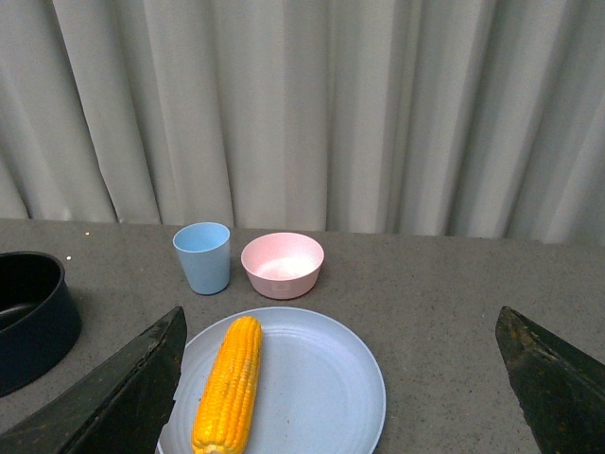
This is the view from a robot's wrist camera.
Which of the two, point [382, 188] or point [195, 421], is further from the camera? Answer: point [382, 188]
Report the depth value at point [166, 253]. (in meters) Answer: 0.642 metres
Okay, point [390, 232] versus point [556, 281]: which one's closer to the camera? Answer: point [556, 281]
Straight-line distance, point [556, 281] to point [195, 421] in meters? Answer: 0.542 metres
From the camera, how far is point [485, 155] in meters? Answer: 0.632 metres
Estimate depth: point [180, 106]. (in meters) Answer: 0.588 metres
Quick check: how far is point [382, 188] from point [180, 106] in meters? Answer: 0.360 metres
